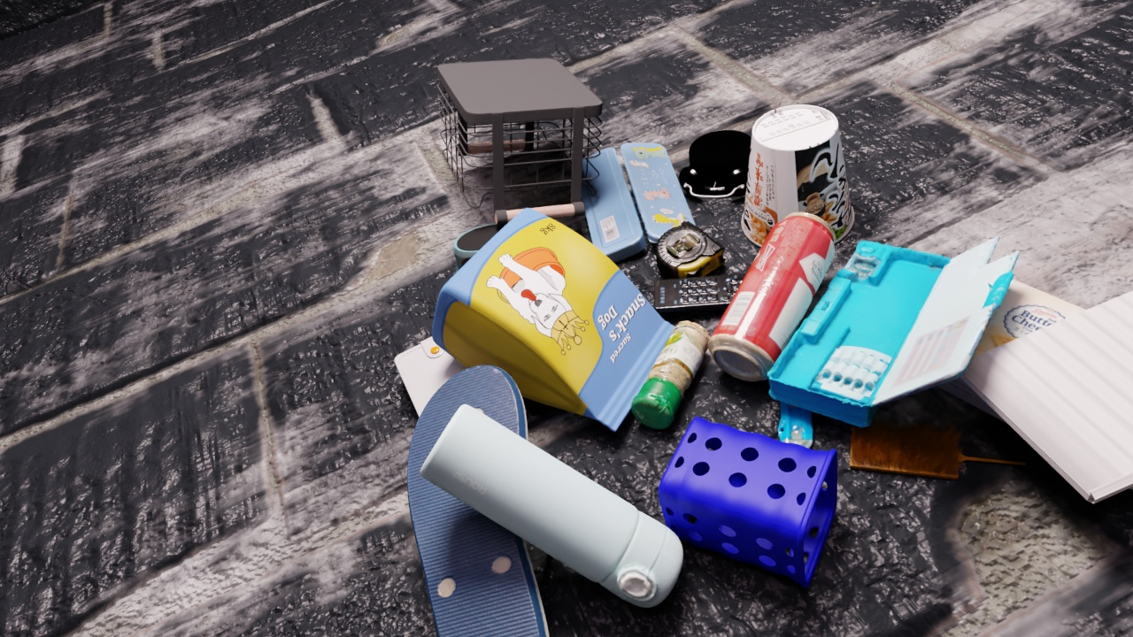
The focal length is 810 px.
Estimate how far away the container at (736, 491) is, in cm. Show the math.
Edges: (668, 462), (831, 523)
True span ≈ 13.5 cm
Apparent span = √((831 - 668)² + (523 - 462)²) = 174 px
Distance from the camera = focal length · true span / apparent span = 810 · 13.5 / 174 = 62.8 cm
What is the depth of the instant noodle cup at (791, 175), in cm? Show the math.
Edges: (762, 114), (761, 244)
True span ≈ 14.1 cm
Apparent span = √((762 - 761)² + (244 - 114)²) = 130 px
Distance from the camera = focal length · true span / apparent span = 810 · 14.1 / 130 = 87.9 cm
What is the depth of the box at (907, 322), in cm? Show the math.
Edges: (992, 239), (861, 427)
True span ≈ 20.4 cm
Apparent span = √((992 - 861)² + (427 - 239)²) = 229 px
Distance from the camera = focal length · true span / apparent span = 810 · 20.4 / 229 = 72.2 cm
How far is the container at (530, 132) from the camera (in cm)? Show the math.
Edges: (501, 60), (501, 226)
True span ≈ 20.8 cm
Apparent span = 226 - 60 = 166 px
Distance from the camera = focal length · true span / apparent span = 810 · 20.8 / 166 = 101.5 cm
